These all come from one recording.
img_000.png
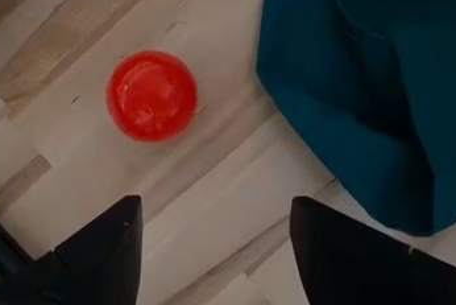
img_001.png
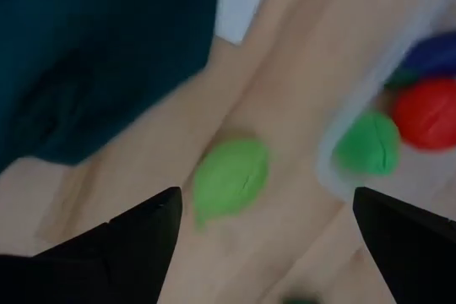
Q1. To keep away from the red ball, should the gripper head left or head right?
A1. Left

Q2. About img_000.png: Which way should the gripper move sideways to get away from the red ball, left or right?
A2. Right

